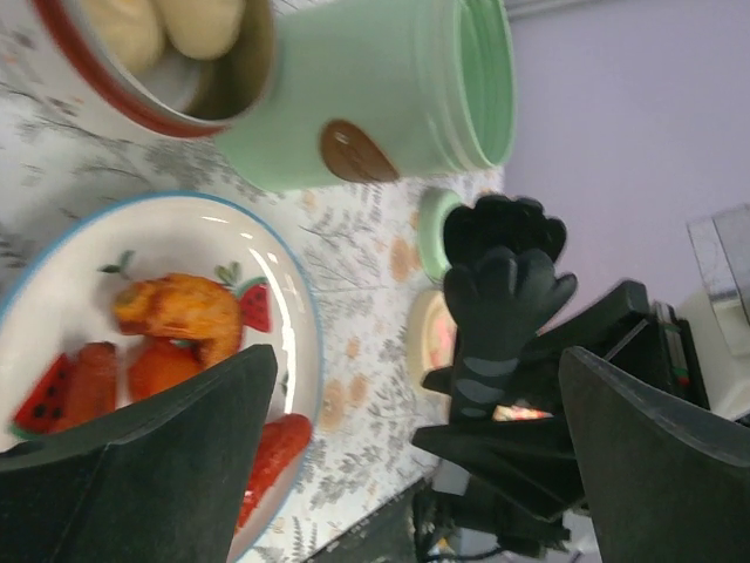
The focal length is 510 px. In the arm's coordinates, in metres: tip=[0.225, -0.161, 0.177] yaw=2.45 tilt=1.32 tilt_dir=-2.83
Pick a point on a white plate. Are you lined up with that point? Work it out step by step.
White plate: at (178, 231)
Going straight down, the gripper lands at: (105, 341)
Error right in the image ~ 0.044 m
Error up in the image ~ 0.056 m
Image right, in the arm's axes = (cos(yaw), sin(yaw)) = (cos(2.45), sin(2.45)) = (-0.770, 0.638)
Image up, in the arm's axes = (-sin(yaw), cos(yaw)) = (-0.638, -0.770)
Move = error right * image right + error up * image up = 0.044 * (-0.770, 0.638) + 0.056 * (-0.638, -0.770) = (-0.070, -0.015) m
Goal = tip + move = (0.225, -0.161) + (-0.070, -0.015) = (0.155, -0.176) m
Length of the move = sqrt((-0.070)**2 + (-0.015)**2) = 0.072 m
Lined up (within 0.02 m)? 0.072 >= 0.02, so no
